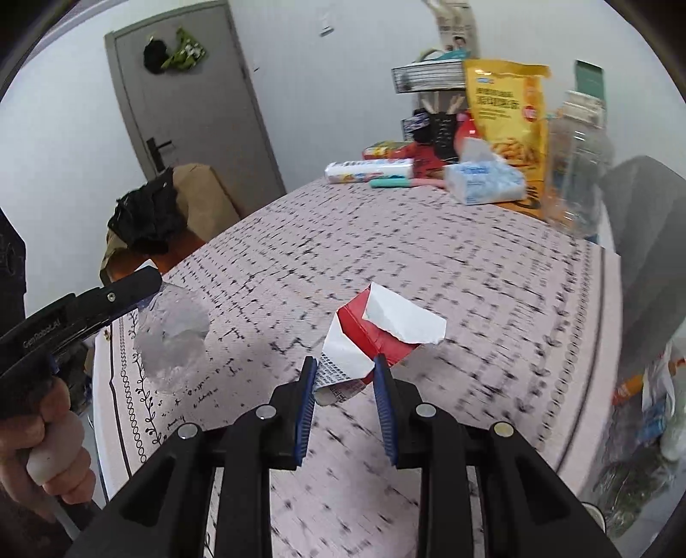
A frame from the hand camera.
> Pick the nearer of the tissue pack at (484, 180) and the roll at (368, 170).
The tissue pack.
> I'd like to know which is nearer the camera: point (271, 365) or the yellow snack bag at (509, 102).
Point (271, 365).
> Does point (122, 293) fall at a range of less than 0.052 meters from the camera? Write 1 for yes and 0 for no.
0
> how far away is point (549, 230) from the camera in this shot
About 0.309 meters.
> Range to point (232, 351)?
About 0.271 meters.
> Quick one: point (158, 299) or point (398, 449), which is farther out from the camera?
Point (158, 299).
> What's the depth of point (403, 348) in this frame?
About 0.135 meters.
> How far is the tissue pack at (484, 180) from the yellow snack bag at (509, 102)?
About 0.248 meters.
